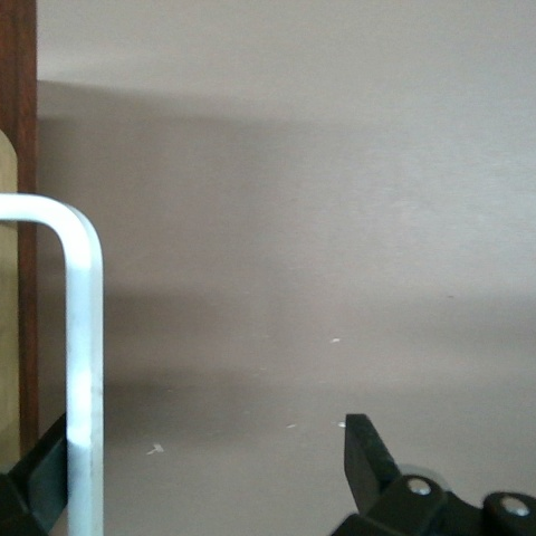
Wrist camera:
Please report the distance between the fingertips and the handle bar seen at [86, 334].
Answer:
69 millimeters
